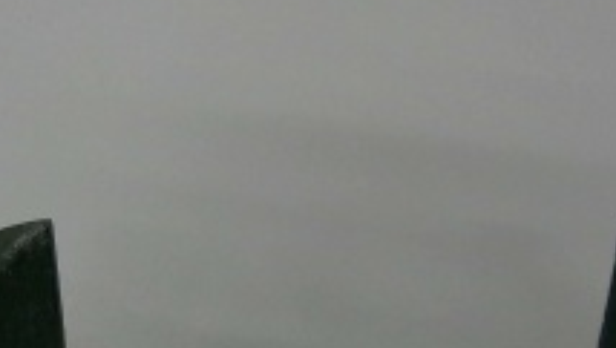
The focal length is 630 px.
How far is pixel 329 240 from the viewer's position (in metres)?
0.145

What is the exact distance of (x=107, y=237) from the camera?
5.65 inches

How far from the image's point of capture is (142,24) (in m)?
0.194

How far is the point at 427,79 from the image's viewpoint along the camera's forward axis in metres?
0.181

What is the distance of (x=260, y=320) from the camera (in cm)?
13.1

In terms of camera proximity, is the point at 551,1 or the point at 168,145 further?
the point at 551,1

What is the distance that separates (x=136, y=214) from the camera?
0.486 ft

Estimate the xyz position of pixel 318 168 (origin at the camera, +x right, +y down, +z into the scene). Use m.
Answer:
(0.002, -0.001, 0.159)

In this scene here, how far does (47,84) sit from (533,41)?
0.143m

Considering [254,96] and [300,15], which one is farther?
[300,15]

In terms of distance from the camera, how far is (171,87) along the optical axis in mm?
176

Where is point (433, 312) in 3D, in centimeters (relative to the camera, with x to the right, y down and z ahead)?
(2.7, 3.0, 13.4)

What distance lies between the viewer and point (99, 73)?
179mm

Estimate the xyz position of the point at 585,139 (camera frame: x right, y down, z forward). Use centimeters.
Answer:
(7.2, -0.9, 16.7)

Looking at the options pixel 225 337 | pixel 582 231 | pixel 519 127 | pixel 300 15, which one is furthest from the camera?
pixel 300 15

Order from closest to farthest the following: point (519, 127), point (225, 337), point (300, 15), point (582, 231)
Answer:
point (225, 337) → point (582, 231) → point (519, 127) → point (300, 15)

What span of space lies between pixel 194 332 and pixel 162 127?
61mm

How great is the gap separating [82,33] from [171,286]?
0.096 m

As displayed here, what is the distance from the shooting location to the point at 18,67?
180 millimetres

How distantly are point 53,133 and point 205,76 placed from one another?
0.148ft

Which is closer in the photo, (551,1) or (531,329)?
(531,329)
